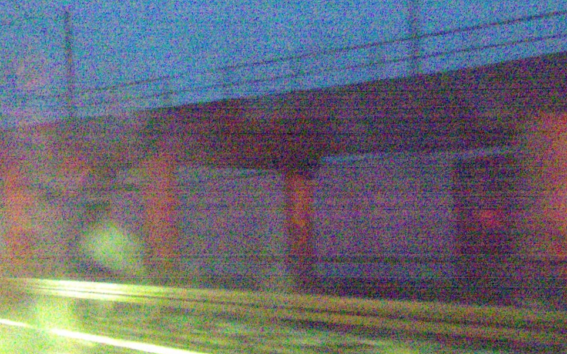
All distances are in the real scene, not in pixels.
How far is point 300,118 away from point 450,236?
48.3ft

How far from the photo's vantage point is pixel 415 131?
55.3ft

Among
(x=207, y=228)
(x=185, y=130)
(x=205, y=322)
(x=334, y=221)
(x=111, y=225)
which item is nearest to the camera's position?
(x=205, y=322)

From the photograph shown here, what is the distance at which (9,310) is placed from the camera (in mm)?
12157

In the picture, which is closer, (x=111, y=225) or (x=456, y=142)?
(x=456, y=142)

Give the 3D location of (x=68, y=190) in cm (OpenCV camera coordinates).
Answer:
(-2030, 129, 5632)

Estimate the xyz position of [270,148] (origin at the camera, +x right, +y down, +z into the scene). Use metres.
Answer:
(-0.41, -0.90, 19.67)

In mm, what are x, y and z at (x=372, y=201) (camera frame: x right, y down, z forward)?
(4856, 1300, 31795)

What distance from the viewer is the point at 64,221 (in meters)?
56.9

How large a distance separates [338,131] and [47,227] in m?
49.1

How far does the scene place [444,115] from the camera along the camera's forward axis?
15647 mm

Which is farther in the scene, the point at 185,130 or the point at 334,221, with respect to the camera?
the point at 334,221

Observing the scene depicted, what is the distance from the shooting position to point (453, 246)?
2831 cm

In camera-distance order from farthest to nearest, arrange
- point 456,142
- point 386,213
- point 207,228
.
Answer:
1. point 207,228
2. point 386,213
3. point 456,142

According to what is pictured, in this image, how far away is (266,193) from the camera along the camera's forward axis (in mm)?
37662

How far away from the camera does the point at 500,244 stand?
87.7ft

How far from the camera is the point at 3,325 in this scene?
1086cm

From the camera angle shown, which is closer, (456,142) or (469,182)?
(456,142)

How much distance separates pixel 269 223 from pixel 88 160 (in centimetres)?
1526

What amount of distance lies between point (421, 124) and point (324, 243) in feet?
60.4

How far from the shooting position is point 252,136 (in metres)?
19.3

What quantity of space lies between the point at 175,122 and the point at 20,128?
7854 mm

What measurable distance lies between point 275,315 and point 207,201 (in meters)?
35.1
